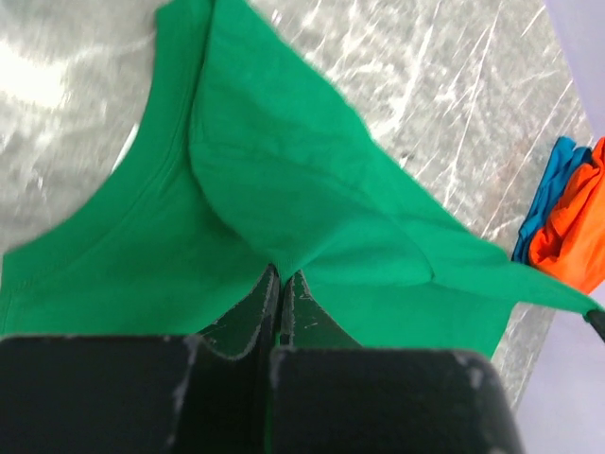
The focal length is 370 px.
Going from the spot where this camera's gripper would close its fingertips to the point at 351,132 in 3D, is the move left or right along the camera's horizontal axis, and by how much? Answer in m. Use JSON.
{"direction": "right", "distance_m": 0.045}

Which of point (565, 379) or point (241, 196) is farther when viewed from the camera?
point (565, 379)

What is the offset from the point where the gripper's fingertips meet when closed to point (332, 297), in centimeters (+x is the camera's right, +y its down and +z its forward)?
(3.3, 4.1, 17.2)

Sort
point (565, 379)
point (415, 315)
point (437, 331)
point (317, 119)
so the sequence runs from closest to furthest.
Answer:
point (317, 119), point (415, 315), point (437, 331), point (565, 379)

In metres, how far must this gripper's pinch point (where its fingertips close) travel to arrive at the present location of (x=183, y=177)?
0.117

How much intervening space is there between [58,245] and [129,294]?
0.155ft

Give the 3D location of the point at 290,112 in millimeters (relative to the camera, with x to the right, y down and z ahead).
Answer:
(-7, -82, 257)

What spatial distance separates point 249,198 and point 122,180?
0.242ft

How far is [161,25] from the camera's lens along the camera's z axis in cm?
20.8

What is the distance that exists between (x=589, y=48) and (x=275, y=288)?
0.609 m

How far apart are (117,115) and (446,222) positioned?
0.327 m

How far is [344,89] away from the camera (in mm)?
298

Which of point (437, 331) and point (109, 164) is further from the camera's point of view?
point (437, 331)

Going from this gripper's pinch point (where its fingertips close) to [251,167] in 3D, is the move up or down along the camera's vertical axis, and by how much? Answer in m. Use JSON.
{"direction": "up", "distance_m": 0.058}

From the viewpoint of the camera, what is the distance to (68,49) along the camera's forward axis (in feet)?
0.614

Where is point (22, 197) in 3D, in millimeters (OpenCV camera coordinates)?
(-144, -17, 188)

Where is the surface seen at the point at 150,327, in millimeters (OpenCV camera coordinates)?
(-93, 61, 227)

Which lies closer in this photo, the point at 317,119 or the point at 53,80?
the point at 53,80

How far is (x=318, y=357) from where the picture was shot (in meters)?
0.033

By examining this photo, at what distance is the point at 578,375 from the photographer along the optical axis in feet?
2.269

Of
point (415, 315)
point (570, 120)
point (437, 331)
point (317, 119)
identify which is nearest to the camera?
point (317, 119)

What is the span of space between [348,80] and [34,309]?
0.264 metres

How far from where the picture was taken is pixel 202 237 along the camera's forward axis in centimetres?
24.0

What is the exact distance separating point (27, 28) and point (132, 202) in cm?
9.6

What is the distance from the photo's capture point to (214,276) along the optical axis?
9.51 inches

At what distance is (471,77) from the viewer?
0.397 metres

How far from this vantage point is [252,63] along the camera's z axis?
0.237 meters
